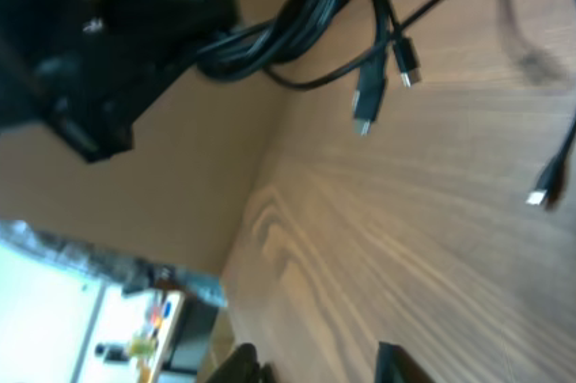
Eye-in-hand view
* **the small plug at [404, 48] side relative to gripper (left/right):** Right
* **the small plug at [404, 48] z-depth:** 20.3 centimeters
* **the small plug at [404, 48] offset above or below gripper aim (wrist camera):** Up 5.2 centimeters
